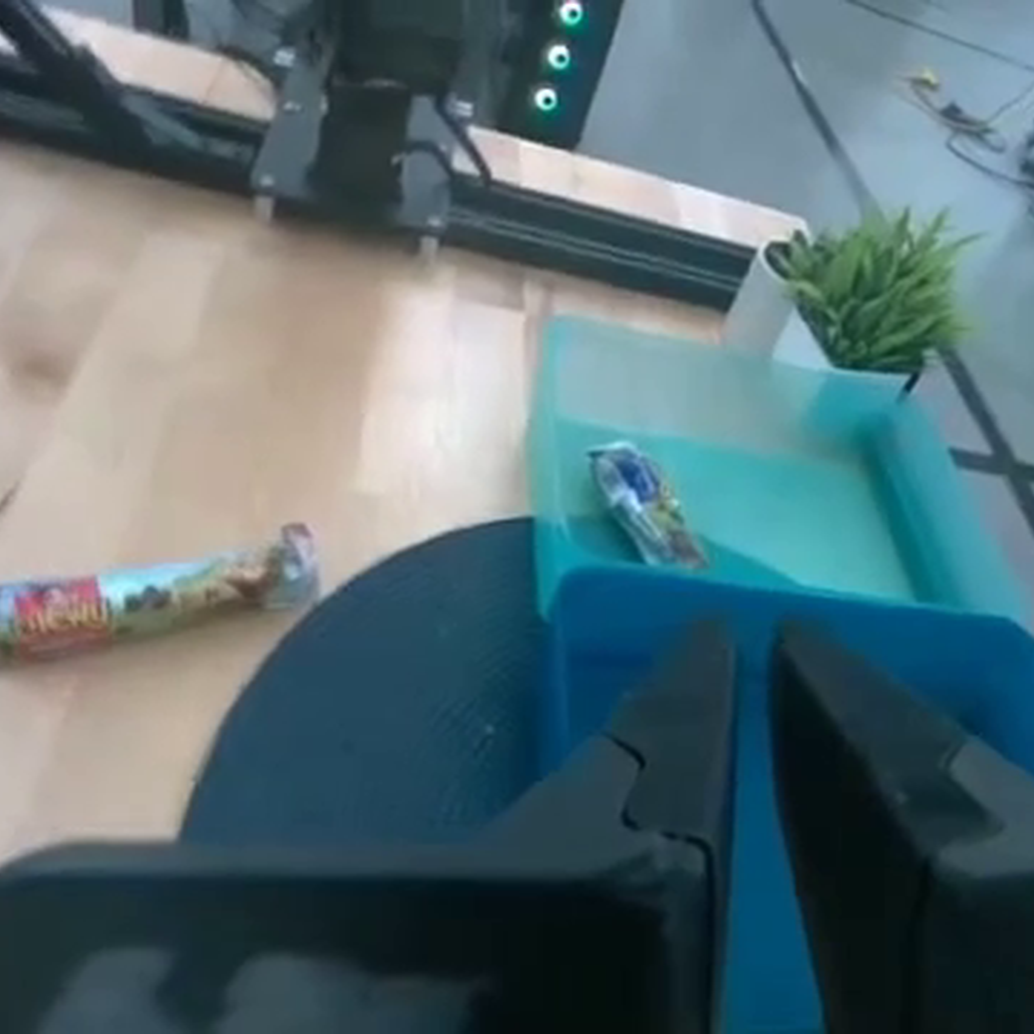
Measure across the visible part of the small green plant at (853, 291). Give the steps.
Actual span ≈ 10.2 cm
Edge pixels: (791, 291), (952, 291)
Apparent span = 952 − 791 = 161 px
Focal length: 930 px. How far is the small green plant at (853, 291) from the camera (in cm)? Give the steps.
Distance = focal length × actual span / apparent span = 930 × 10.2 / 161 = 58.9 cm
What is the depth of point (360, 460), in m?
0.506
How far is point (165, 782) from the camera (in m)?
0.355
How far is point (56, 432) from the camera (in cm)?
44.8
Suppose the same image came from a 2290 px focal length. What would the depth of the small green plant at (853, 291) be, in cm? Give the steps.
Distance = focal length × actual span / apparent span = 2290 × 10.2 / 161 = 145.1 cm
